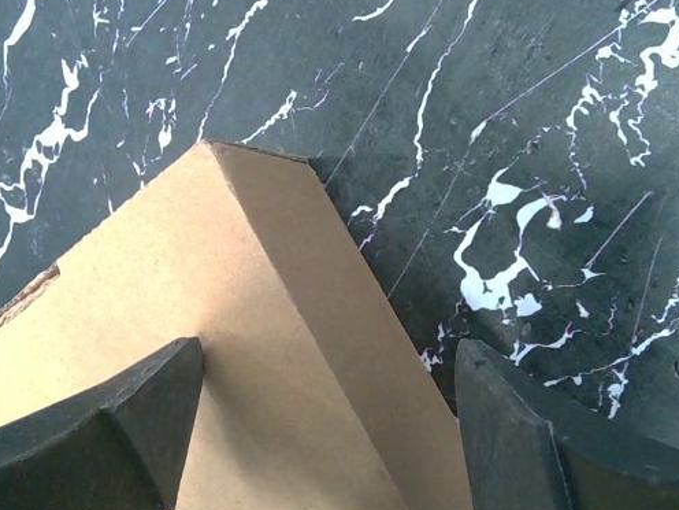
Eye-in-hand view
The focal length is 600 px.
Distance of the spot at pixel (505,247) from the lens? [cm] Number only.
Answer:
17.6
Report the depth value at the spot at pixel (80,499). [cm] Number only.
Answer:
8.1
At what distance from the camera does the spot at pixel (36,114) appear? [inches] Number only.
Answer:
10.5
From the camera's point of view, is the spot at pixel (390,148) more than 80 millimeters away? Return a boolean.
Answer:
True
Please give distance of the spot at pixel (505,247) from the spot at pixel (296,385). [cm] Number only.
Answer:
7.6
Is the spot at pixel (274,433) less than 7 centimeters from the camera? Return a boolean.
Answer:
False
